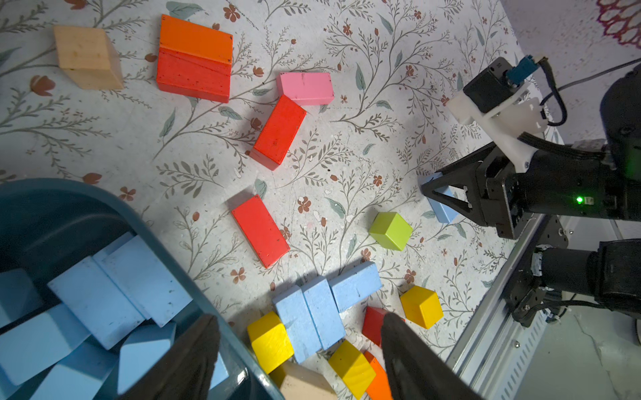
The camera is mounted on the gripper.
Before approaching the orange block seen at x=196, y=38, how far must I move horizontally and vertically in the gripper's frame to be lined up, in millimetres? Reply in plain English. To center the orange block seen at x=196, y=38 on the tool axis, the gripper moves 95 millimetres left and 116 millimetres up.
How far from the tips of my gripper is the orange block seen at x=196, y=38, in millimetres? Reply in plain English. The orange block seen at x=196, y=38 is located 229 millimetres from the end effector's fingertips.
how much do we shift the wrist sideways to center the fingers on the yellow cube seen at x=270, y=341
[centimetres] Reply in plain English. Measured sideways from the fingers, the position of the yellow cube seen at x=270, y=341 is 2.9 centimetres left.
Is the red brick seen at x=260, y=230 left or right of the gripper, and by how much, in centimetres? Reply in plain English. Measured left/right from the fingertips, the red brick seen at x=260, y=230 sits 4.1 centimetres left.
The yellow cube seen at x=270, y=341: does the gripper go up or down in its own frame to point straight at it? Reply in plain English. To aim directly at the yellow cube seen at x=270, y=341, the end effector must shift, in its own frame, down.
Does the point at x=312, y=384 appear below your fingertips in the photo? Yes.
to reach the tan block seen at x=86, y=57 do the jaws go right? no
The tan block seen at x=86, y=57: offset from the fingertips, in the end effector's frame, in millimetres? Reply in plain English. The TCP reaches the tan block seen at x=86, y=57 after a tool-frame translation of 153 millimetres left, 100 millimetres up and 120 millimetres forward.
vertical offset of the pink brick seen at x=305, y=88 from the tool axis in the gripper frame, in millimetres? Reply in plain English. The up/down offset of the pink brick seen at x=305, y=88 from the tool axis, in the gripper's frame, is 78 millimetres up.
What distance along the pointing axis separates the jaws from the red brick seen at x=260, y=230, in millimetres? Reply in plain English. Looking down the gripper's axis, the fingertips are behind the red brick seen at x=260, y=230 by 107 millimetres.
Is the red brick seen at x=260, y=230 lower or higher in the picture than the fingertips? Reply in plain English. The red brick seen at x=260, y=230 is higher in the picture.
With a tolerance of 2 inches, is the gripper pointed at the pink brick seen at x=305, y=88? no
